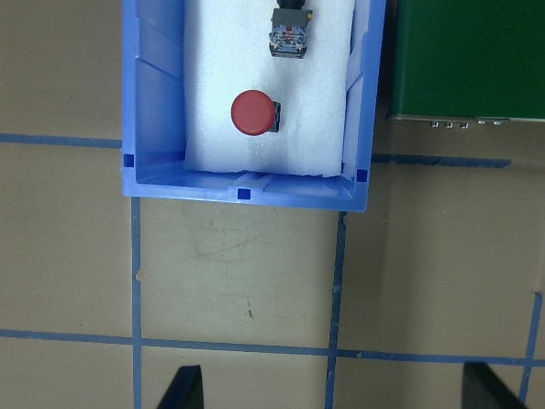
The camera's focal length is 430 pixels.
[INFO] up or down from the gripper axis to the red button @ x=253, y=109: Up
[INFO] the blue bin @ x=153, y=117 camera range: 37.3cm
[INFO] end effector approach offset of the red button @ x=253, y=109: 21.8cm
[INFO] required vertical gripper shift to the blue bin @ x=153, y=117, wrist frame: Up by 12.5cm
